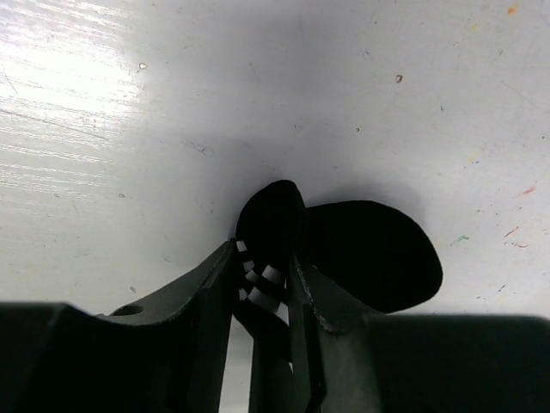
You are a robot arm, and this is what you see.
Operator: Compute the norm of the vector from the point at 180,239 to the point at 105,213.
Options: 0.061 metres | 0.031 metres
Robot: 0.031 metres
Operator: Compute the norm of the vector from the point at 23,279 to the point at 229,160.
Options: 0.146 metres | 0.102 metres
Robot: 0.102 metres
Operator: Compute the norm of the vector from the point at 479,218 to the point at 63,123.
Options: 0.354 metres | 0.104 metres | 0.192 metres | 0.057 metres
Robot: 0.192 metres
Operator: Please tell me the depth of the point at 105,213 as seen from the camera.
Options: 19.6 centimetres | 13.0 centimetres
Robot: 13.0 centimetres
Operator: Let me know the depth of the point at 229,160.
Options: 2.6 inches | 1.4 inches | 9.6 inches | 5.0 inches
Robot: 5.0 inches
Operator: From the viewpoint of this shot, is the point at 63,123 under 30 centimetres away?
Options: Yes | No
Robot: Yes
